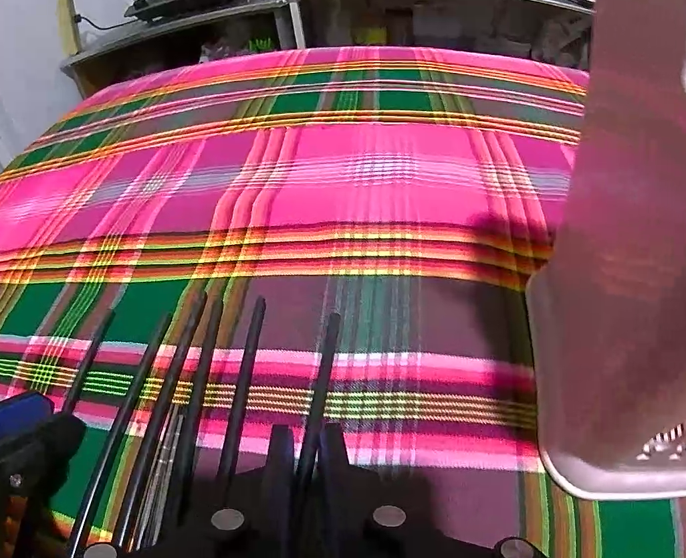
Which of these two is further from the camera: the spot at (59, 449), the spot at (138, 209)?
spot at (138, 209)

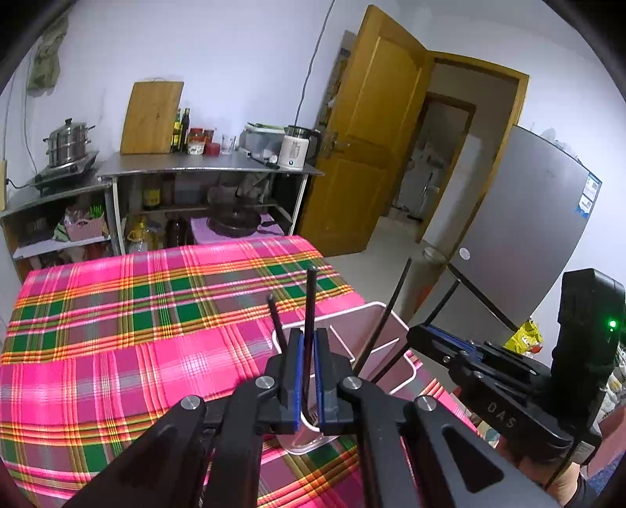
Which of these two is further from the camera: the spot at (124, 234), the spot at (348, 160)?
spot at (348, 160)

